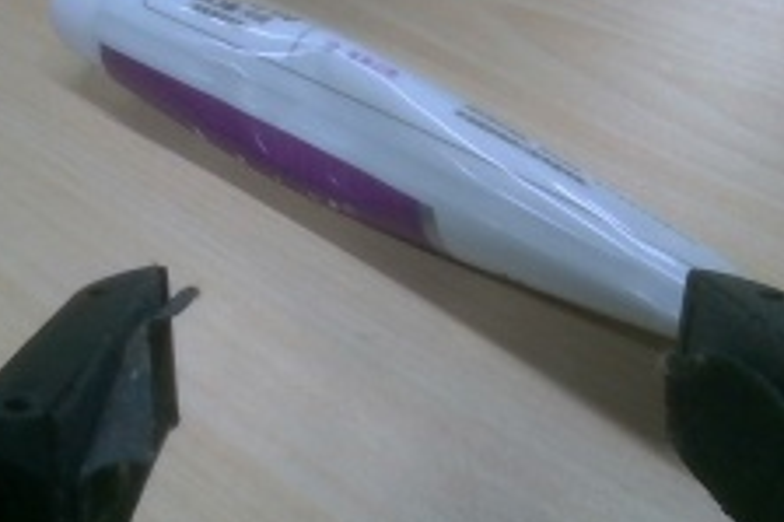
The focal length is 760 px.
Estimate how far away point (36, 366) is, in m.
0.073
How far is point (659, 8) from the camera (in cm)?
22.0
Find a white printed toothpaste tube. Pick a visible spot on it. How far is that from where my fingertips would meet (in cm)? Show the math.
Where the fingertips would meet: at (412, 306), depth ~ 11.2 cm
White printed toothpaste tube: at (299, 99), depth ~ 17.2 cm
Forward = object depth - fingertip depth = 17.2 - 11.2 = 6.0 cm
Right of the fingertips ~ -2.1 cm
Down from the fingertips ~ -4.3 cm
Total distance = sqrt(forward**2 + right**2 + down**2) = sqrt(6.0**2 + (-2.1)**2 + (-4.3)**2) = 7.7 cm
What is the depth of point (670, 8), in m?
0.220
